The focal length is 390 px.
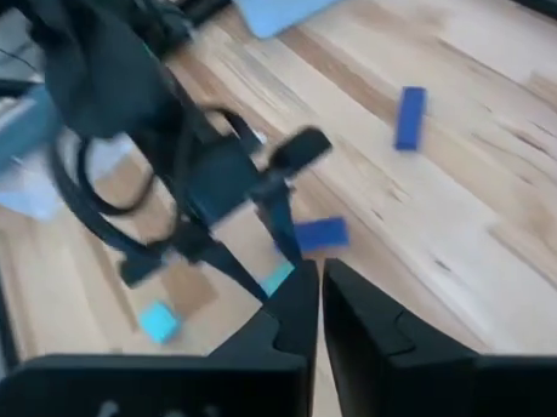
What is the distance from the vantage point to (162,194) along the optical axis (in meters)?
0.500

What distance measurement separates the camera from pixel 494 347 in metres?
0.318

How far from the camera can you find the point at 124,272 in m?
0.281

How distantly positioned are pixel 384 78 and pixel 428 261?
0.782 feet

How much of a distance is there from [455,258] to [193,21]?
53.3 centimetres

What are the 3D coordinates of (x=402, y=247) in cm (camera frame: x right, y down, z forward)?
(11.9, 3.8, 37.8)

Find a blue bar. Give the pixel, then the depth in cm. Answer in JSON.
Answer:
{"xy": [322, 235], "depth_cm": 39.6}

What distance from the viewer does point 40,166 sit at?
1.928 ft

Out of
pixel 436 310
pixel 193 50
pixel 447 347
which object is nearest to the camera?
pixel 447 347

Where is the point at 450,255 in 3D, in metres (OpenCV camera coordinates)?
(0.159, 0.043, 0.362)

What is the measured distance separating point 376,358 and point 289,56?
21.22 inches

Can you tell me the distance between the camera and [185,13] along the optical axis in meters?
0.628

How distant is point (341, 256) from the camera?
1.289 ft

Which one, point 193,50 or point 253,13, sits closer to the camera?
point 253,13

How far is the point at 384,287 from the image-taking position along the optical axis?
1.203ft

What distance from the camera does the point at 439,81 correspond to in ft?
1.483

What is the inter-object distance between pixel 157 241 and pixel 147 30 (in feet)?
1.443

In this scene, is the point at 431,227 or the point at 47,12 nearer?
the point at 47,12
